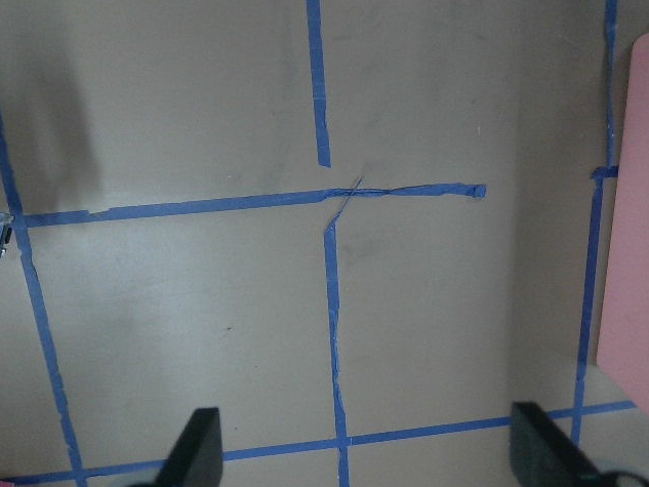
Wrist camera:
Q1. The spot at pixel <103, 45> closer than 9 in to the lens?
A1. Nope

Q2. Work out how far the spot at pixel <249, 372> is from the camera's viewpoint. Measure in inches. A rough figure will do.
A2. 17 in

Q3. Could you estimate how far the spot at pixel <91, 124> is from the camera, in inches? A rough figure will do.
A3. 14 in

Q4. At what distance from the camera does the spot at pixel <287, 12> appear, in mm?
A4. 351 mm

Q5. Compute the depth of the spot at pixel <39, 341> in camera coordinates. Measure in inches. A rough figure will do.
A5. 16 in

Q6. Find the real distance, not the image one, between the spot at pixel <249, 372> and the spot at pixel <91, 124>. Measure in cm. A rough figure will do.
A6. 24 cm

